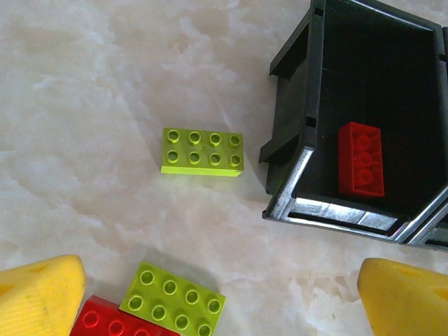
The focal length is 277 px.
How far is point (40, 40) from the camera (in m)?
0.223
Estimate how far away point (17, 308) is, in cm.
6.5
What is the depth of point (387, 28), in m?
0.228
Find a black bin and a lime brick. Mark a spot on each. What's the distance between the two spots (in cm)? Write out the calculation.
Black bin: pixel (308, 84), depth ≈ 17.8 cm
Lime brick: pixel (202, 150), depth ≈ 21.2 cm
Gap in the image plane ≈ 8.2 cm
Depth gap = 21.2 − 17.8 = 3.4 cm
Straight-line distance = √(gap in the image plane² + depth gap²) = √(8.2² + 3.4²) = 8.9 cm
